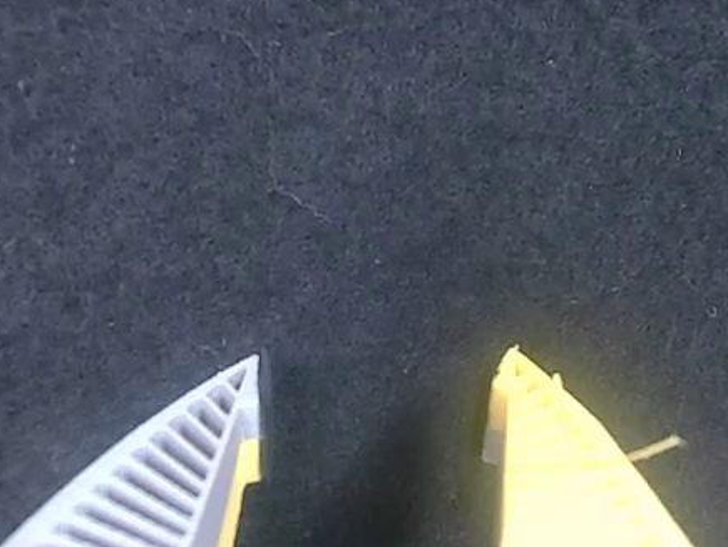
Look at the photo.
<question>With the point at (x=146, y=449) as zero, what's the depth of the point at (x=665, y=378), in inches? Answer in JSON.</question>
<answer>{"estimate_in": 2.7}</answer>
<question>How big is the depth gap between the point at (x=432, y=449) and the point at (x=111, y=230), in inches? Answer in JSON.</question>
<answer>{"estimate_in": 0.8}</answer>
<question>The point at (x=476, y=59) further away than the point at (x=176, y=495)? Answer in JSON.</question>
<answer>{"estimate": true}</answer>
